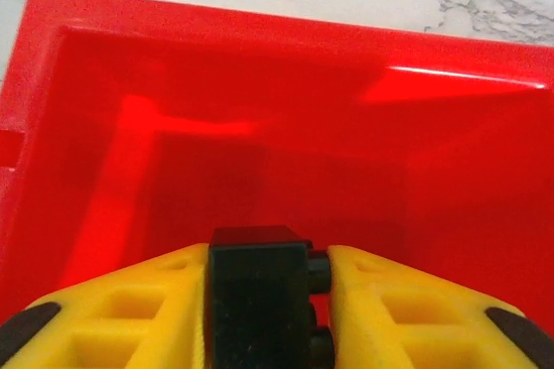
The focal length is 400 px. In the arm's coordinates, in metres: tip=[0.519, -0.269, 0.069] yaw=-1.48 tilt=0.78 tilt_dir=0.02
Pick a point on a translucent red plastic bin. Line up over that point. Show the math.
Translucent red plastic bin: pixel (154, 123)
Spot straight below the gripper: (272, 265)
Offset right in the picture ≈ -0.036 m
Offset up in the picture ≈ 0.042 m
Picture right, in the arm's axes = (cos(yaw), sin(yaw)) = (cos(-1.48), sin(-1.48)) = (0.091, -0.996)
Picture up, in the arm's axes = (-sin(yaw), cos(yaw)) = (0.996, 0.091)
Move = offset right × picture right + offset up × picture up = -0.036 × (0.091, -0.996) + 0.042 × (0.996, 0.091) = (0.039, 0.040) m
New position = tip + move = (0.519, -0.269) + (0.039, 0.040) = (0.558, -0.229) m
Distance to move = √(0.039² + 0.040²) = 0.056 m
Lined up to begin with (within 0.02 m)? 0.056 ≥ 0.02, so no
